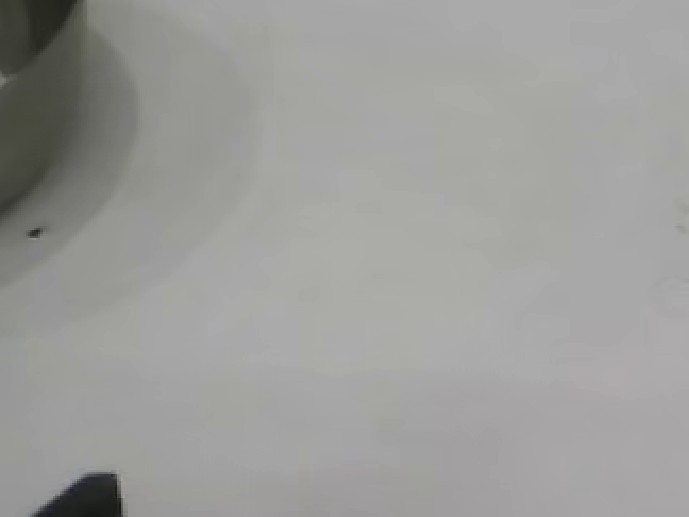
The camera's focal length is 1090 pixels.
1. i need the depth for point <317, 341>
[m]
Around 0.414 m.
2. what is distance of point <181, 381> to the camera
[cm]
Around 40.5 cm.
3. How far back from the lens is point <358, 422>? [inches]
Around 15.3 in.
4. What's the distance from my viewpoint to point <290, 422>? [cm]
Around 39.1 cm.
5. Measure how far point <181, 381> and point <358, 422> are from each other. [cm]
Around 6.7 cm.
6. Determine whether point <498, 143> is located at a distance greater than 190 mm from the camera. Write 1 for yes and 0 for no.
1
